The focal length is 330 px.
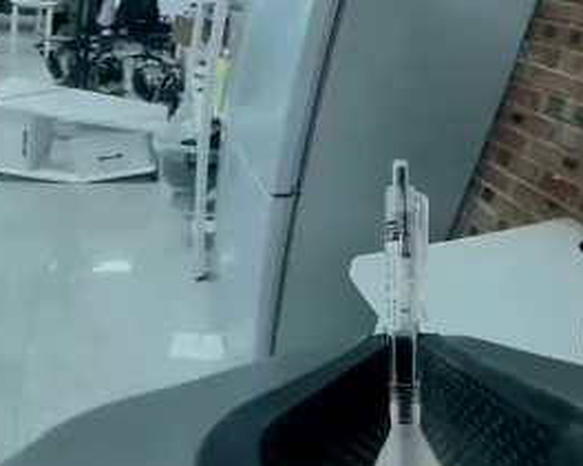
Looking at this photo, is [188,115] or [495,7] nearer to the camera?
[495,7]

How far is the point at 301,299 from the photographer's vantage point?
2.573 feet

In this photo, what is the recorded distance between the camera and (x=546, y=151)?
0.615m

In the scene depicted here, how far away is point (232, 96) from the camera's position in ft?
2.738

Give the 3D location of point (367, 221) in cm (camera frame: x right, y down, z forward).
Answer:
(16.4, -2.2, 72.1)

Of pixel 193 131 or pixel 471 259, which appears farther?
pixel 193 131

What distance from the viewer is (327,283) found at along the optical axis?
2.590 feet

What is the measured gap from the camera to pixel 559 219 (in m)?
0.556

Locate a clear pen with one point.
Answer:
[398,277]

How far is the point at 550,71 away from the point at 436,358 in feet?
2.741

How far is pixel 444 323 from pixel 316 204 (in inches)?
14.86

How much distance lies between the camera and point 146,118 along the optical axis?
5.897 ft

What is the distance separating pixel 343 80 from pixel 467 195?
1.887ft

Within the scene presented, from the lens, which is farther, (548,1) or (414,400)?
(548,1)

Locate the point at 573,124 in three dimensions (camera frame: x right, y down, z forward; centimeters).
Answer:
(61.7, -22.8, 53.9)

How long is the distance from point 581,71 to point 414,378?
2.644 feet

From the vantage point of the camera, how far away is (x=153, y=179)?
1.871 meters

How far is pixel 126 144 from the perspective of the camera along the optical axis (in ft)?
5.728
